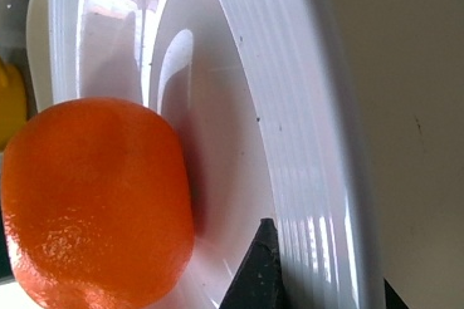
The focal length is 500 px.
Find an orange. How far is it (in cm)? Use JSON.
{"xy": [93, 177], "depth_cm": 13.5}
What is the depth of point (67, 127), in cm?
14.0
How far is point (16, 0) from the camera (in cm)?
34.4
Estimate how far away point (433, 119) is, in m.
0.125
